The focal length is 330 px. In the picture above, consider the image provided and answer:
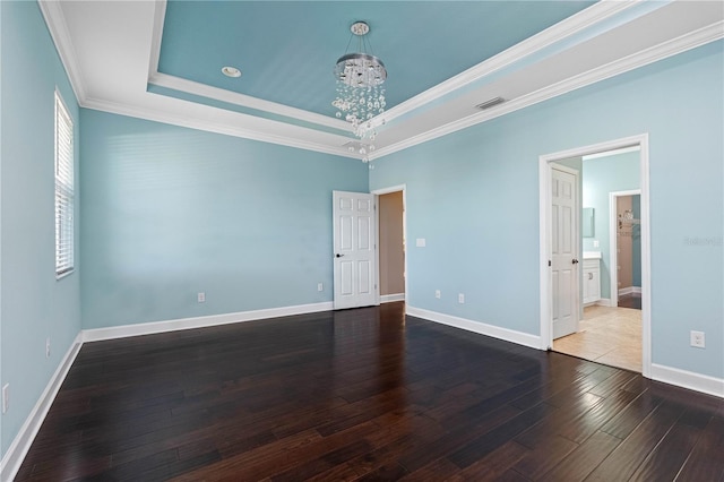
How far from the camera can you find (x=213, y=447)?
192 centimetres

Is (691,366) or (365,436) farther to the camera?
(691,366)

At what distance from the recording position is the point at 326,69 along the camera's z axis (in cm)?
352

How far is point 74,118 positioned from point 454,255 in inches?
185

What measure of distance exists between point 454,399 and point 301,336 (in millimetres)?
2209

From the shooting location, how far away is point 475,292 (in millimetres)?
4316

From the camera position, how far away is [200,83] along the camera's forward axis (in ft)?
12.5

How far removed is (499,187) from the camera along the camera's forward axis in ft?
13.3

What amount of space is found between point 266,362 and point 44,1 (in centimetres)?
319

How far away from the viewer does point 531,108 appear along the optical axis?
3.71 metres

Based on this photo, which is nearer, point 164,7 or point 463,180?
point 164,7

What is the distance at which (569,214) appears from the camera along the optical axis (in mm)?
4199

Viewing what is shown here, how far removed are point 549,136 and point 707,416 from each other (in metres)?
2.66

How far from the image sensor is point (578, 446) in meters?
1.91

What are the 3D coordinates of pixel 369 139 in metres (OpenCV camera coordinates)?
(0.12, -1.60, 5.29)

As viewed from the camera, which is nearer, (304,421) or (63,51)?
(304,421)

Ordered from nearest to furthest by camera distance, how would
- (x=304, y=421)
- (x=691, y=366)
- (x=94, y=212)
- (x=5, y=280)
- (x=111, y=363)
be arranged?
(x=5, y=280)
(x=304, y=421)
(x=691, y=366)
(x=111, y=363)
(x=94, y=212)

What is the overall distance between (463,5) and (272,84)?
2228mm

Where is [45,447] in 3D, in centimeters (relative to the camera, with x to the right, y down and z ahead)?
(-182, 119, 192)

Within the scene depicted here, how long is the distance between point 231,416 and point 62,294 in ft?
6.67

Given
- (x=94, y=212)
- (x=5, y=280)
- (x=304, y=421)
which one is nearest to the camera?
(x=5, y=280)

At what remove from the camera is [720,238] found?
8.16ft

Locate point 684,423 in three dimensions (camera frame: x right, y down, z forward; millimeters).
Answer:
(2060, 1165, 2133)
